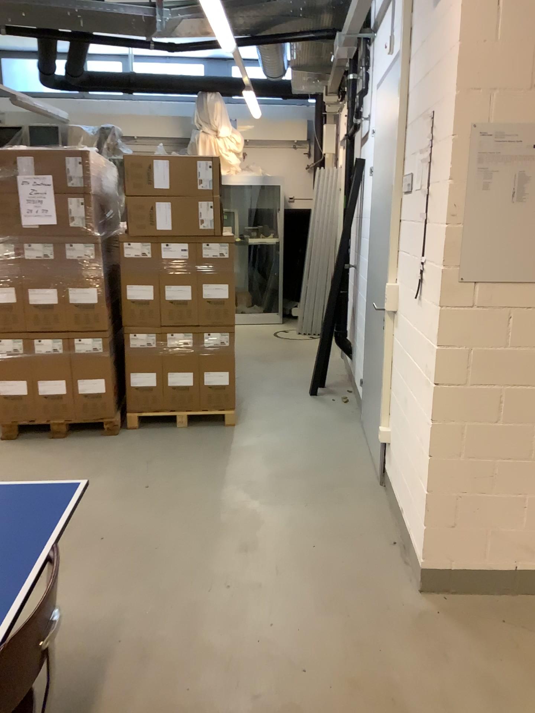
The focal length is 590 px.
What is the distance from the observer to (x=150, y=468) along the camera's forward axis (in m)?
3.62

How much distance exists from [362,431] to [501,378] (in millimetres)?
2010

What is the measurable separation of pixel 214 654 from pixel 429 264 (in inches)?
63.8

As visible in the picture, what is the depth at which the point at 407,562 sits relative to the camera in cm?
263

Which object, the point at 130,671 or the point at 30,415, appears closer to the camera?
the point at 130,671

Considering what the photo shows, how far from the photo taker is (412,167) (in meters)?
2.80

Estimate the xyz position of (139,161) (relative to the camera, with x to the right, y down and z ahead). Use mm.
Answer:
(-830, -1223, 3881)

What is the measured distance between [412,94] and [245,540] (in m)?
2.23

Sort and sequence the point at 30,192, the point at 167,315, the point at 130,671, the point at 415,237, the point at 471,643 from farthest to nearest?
the point at 167,315, the point at 30,192, the point at 415,237, the point at 471,643, the point at 130,671

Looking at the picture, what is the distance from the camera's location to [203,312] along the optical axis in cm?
414

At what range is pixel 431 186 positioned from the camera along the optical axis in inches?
91.0

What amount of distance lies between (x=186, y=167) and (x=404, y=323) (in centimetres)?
192

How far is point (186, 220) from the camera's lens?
399 cm

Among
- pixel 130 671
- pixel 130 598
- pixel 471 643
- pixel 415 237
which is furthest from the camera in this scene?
pixel 415 237

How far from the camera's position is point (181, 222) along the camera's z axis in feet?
13.1

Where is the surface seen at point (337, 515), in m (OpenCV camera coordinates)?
(0.36, 0.86, 3.05)

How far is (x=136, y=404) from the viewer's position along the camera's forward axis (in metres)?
4.20

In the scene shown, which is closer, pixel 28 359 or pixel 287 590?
pixel 287 590

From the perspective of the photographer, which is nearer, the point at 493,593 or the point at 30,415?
the point at 493,593

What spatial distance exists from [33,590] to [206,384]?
3071 millimetres

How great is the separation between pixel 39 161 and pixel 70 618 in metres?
2.73

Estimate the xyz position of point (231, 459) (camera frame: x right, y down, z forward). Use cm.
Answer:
(-22, 70, 375)

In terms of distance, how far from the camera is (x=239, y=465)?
3.67 meters
